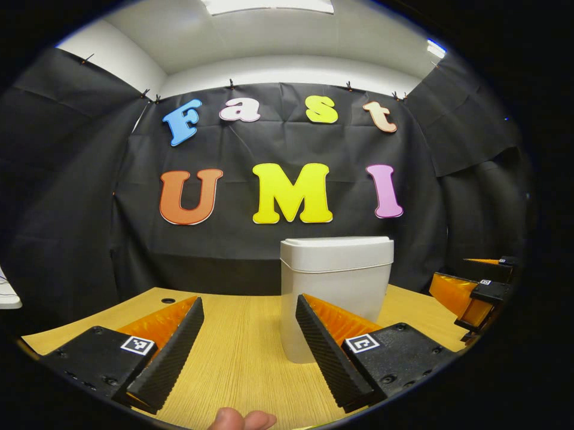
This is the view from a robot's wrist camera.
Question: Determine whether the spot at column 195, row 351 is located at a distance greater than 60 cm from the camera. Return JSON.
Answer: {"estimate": false}

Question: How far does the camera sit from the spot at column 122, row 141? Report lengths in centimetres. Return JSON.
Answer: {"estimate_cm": 62.2}

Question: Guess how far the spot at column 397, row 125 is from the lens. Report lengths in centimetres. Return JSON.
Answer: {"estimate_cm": 85.5}

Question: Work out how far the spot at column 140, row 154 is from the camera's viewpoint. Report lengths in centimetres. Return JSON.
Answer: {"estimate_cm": 70.8}

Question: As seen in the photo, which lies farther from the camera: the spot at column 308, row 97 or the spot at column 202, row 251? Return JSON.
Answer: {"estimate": "spot at column 308, row 97"}

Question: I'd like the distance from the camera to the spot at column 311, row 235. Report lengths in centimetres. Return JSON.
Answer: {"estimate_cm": 80.8}

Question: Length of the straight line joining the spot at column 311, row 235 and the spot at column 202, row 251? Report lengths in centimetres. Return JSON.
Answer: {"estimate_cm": 46.8}

